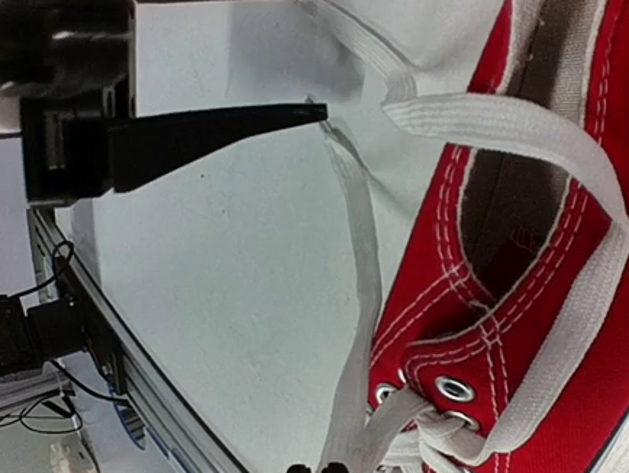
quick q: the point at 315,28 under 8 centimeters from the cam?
no
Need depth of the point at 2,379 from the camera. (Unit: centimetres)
43.4 centimeters
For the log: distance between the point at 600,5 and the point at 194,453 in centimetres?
40.8 centimeters
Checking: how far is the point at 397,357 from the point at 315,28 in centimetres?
14.0 centimeters
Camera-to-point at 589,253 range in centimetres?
8.8 centimeters
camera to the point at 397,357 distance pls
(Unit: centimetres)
12.0 centimeters
